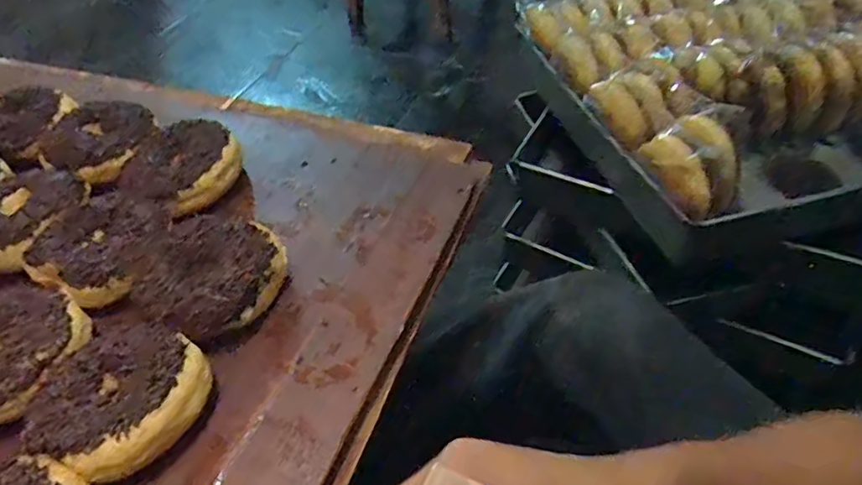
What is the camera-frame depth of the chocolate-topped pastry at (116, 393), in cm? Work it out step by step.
Edges: (55, 461), (183, 334)
Real size parallel to the image plane ≈ 10.3 cm
Size in pixels = √((183 − 55)² + (461 − 334)²) = 180 px
Focal length ≈ 580 px
Distance from the camera = focal length × real size / size in pixels = 580 × 10.3 / 180 = 33.2 cm
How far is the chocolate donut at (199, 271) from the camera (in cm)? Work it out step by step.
Edges: (135, 277), (286, 277)
Real size parallel to the image plane ≈ 10.1 cm
Size in pixels = 286 − 135 = 151 px
Distance from the camera = focal length × real size / size in pixels = 580 × 10.1 / 151 = 38.8 cm
